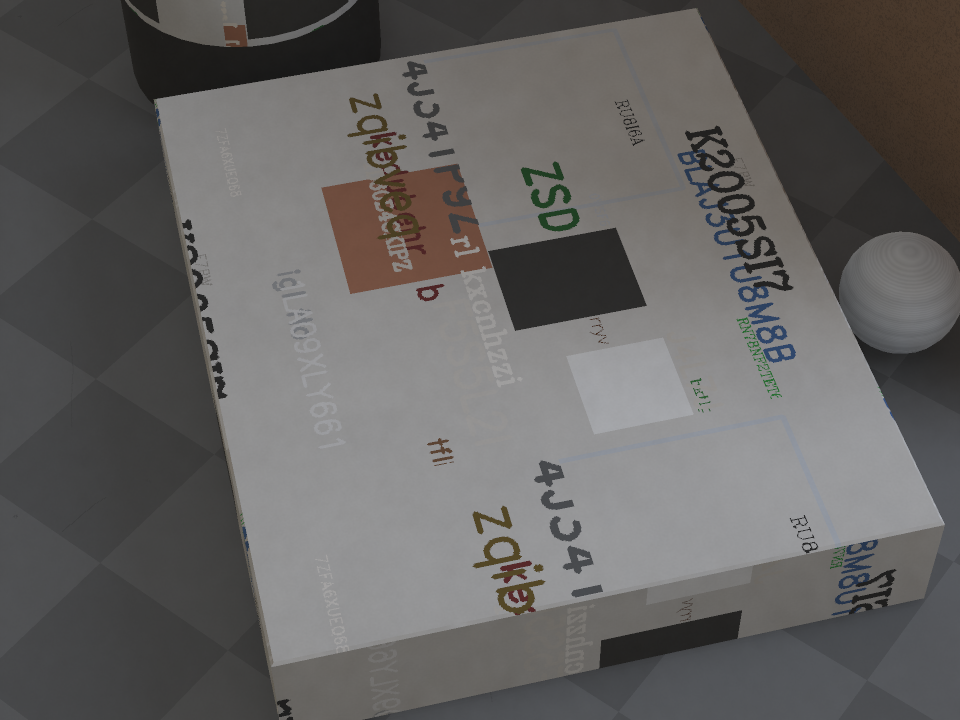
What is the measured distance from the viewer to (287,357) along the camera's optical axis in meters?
0.583

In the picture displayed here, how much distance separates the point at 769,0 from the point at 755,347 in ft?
0.600

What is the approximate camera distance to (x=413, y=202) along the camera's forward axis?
0.623 m

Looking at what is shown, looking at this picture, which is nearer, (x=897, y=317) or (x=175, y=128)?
(x=897, y=317)

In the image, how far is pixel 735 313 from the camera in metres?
0.593

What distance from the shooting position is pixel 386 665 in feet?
1.741

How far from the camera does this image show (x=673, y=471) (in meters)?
0.556

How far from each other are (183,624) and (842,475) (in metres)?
0.187

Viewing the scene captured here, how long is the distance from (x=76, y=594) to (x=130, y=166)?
6.75 inches

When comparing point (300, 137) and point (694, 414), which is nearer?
point (694, 414)

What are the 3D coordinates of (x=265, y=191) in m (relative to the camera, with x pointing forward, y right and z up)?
(0.626, -0.066, 0.052)

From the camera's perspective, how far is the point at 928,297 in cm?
60.4

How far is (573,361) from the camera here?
581 mm

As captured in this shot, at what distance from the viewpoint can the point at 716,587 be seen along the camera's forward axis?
0.541 meters

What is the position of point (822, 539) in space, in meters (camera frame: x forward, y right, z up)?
(0.541, 0.091, -0.048)

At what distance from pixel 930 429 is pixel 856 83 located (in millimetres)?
135

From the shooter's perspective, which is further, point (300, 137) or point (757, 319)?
point (300, 137)

